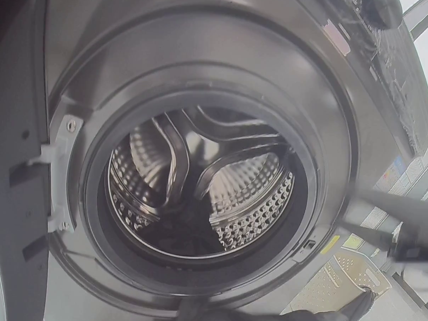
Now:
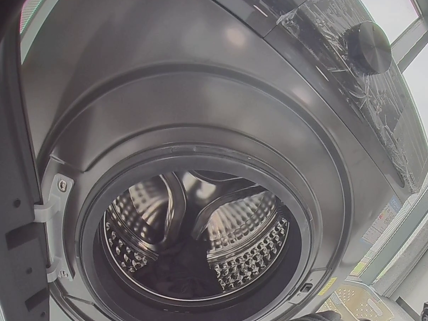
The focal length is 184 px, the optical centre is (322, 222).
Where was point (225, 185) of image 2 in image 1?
[228, 145]
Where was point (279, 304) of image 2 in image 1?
[281, 260]
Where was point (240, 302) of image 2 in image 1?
[242, 260]
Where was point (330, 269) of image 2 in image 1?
[333, 226]
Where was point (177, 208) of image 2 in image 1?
[179, 170]
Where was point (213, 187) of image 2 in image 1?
[216, 148]
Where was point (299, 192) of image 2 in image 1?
[308, 139]
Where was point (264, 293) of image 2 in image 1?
[267, 249]
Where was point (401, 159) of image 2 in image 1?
[409, 118]
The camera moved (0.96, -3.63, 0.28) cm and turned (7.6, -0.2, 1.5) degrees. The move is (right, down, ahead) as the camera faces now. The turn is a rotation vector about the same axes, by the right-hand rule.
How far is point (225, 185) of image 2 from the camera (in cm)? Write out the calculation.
In image 1: (228, 145)
Lens distortion: too large to triangulate
Depth: about 43.0 cm
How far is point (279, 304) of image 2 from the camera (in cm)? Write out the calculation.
In image 1: (281, 260)
Lens distortion: too large to triangulate
Depth: about 33.3 cm
